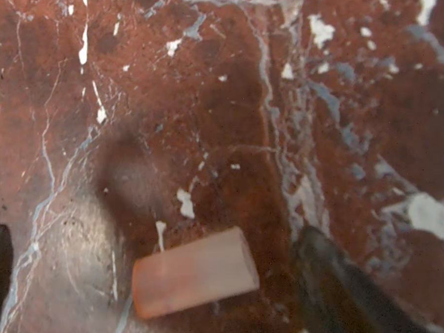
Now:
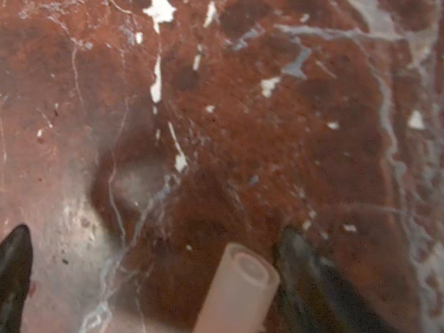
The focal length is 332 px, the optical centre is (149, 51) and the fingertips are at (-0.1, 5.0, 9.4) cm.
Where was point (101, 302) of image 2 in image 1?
[33, 243]
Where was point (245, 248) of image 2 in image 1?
[151, 188]
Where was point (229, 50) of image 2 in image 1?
[142, 17]
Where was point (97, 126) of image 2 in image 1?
[35, 87]
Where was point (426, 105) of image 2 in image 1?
[295, 59]
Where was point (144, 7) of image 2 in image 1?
out of view
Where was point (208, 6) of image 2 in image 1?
out of view
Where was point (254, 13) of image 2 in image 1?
out of view
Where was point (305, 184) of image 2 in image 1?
[200, 130]
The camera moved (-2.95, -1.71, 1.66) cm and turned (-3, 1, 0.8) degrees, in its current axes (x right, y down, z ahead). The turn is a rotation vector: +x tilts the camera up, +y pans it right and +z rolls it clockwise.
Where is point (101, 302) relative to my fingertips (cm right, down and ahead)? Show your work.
In image 1: (33, 243)
Lens distortion: small
With the camera's turn undone = (33, 243) rotated by (3, -1, -0.8) degrees = (32, 223)
Shift in y = 223 - 302 = -79 px
Pixels from centre = 223 - 51 = 172 px
Depth = (focal length * move down - pixels from centre * move ahead) / shift = (332 * (-1.71) - 172 * 1.66) / (-79) = (-567.72 - 285.52) / (-79) = -853.24 / (-79) = 10.8 cm
Right of the camera: about -1.6 cm
Down from the camera: about 7.6 cm
From the fingertips = (right, down, depth) - fingertips = (-1.6, 7.6, 10.8) - (-0.1, 5.0, 9.4) = (-1.5, 2.6, 1.4) cm
Is that point where the fingertips would close? no
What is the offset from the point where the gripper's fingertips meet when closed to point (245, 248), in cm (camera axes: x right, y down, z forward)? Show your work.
In image 1: (151, 188)
Lens distortion: small
With the camera's turn undone = (151, 188) rotated by (3, -1, -0.8) degrees = (147, 168)
Shift in x = 147 - 245 = -98 px
Pixels from centre = 147 - 149 = -2 px
Depth = (focal length * move right - pixels from centre * move ahead) / shift = (332 * (-2.95) - (-2) * 1.66) / (-98) = (-979.4 - (-3.32)) / (-98) = -976.08 / (-98) = 10.0 cm
Right of the camera: about 2.9 cm
Down from the camera: about 5.5 cm
From the fingertips = (right, down, depth) - fingertips = (2.9, 5.5, 10.0) - (-0.1, 5.0, 9.4) = (3.0, 0.5, 0.6) cm
Is that point where the fingertips would close? maybe
